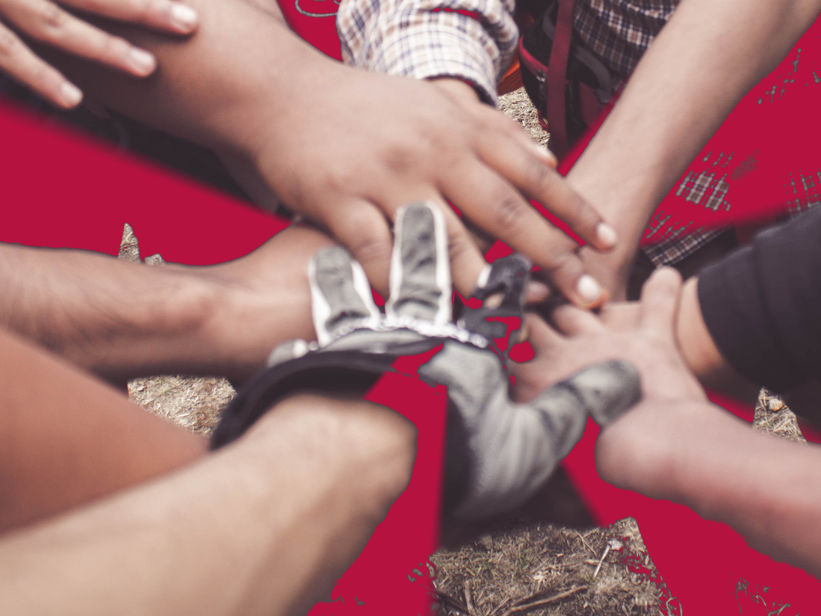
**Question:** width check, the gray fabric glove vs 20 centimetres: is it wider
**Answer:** No

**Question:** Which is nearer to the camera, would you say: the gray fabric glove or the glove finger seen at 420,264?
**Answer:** The gray fabric glove

